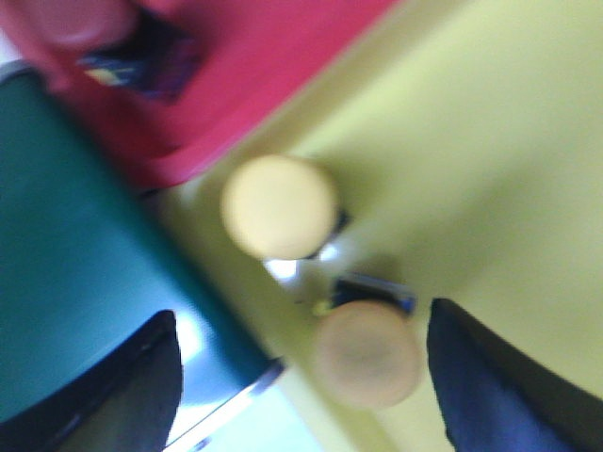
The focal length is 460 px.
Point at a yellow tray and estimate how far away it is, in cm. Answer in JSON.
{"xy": [455, 126], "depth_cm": 23.0}
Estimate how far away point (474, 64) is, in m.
0.230
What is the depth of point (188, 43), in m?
0.221
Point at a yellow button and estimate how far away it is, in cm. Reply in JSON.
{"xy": [279, 198], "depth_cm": 16.4}
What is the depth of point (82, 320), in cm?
18.0
